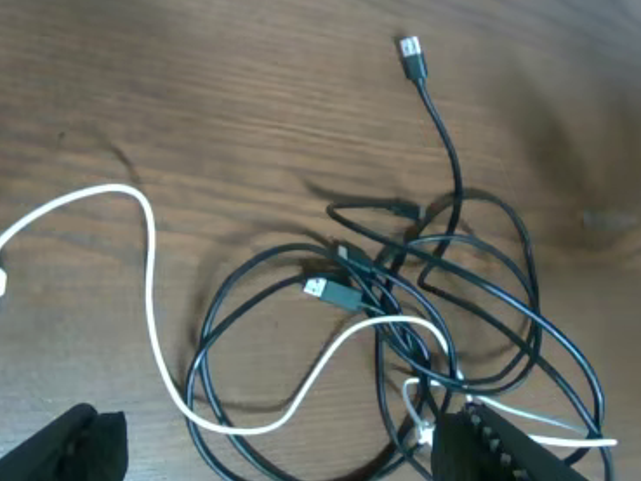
**Less than 1 m from the camera: is that where point (x=565, y=58) is?**
Yes

**For this photo, is point (x=344, y=332) or point (x=167, y=299) closer to the camera?**
Point (x=167, y=299)

**What's the straight distance from point (x=403, y=454) over to point (x=410, y=150)? (in metres)**
0.212 m

**How far is point (x=464, y=47) from me, looking through this camera? (in metres)**
0.458 m

**I want to know how far point (x=565, y=58) is from point (x=464, y=47). (in metres)**
0.124 m

**For my depth test, please say which of point (x=410, y=150) and point (x=59, y=115) is the farther object.**
Point (x=410, y=150)

**What's the depth of point (x=403, y=454) in this frame? (in metres)**
0.380 m

